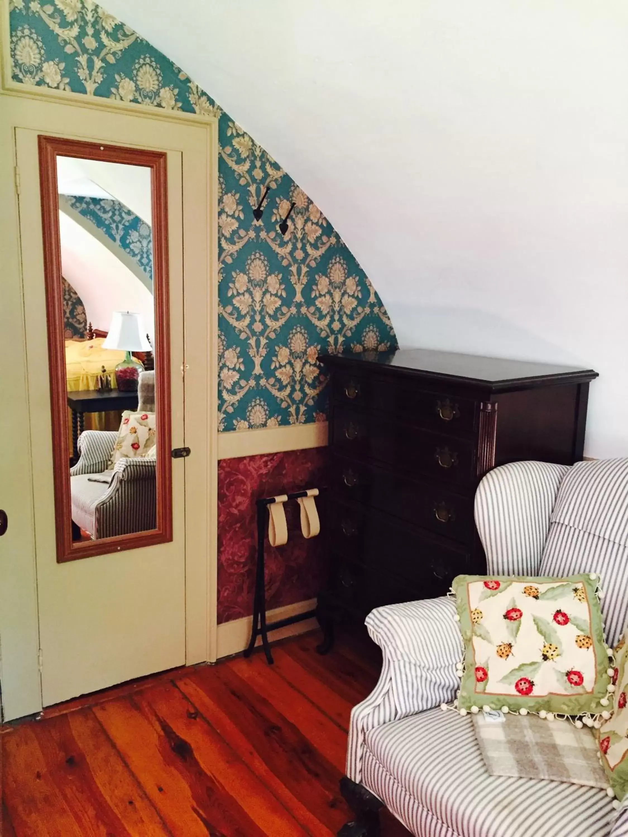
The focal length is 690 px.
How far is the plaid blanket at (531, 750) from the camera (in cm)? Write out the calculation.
Opposite edges: (471, 715), (608, 787)
Physical size ≈ 38.3 cm
Size in pixels = sqrt((608 - 471)^2 + (787 - 715)^2) = 155 px
Distance from the camera = focal length * physical size / size in pixels = 690 * 38.3 / 155 = 170.5 cm
